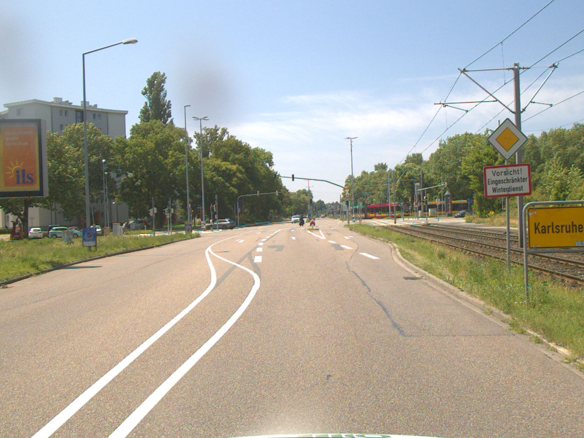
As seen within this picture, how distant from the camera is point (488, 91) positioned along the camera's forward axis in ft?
80.4

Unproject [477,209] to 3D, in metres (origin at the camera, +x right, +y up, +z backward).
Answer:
(24.19, 1.15, -76.12)

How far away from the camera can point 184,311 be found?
9.81 m

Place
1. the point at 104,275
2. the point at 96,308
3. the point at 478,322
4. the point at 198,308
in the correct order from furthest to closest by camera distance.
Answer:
the point at 104,275, the point at 96,308, the point at 198,308, the point at 478,322

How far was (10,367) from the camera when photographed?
6297 millimetres

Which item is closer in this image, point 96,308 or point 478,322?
point 478,322

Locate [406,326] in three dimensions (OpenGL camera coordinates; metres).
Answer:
(1.58, -1.43, -8.13)

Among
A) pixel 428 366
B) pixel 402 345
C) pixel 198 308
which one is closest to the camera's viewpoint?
pixel 428 366

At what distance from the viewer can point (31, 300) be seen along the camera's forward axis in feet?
41.0

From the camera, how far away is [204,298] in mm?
11353

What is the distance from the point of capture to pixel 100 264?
2325 cm

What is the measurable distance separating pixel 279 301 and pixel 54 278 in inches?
403

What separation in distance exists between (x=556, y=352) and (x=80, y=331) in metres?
6.19

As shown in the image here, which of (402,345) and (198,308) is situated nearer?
(402,345)

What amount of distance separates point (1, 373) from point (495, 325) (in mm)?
6089

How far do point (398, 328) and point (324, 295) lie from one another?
3.57 metres

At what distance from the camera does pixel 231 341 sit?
7.37m

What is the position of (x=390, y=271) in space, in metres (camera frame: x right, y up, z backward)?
(2.67, -1.35, -15.85)

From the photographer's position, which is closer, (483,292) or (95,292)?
(483,292)

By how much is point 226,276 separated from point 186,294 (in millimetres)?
3441

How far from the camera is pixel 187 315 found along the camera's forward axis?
9368mm

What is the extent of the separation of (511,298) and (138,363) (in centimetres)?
560

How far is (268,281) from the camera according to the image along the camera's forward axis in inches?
553
